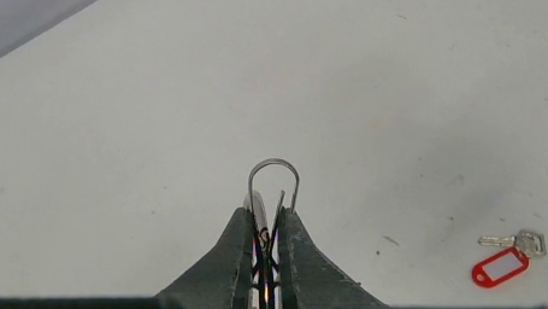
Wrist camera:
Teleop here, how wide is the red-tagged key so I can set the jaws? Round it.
1 inch.
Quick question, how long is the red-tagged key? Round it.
2 inches.
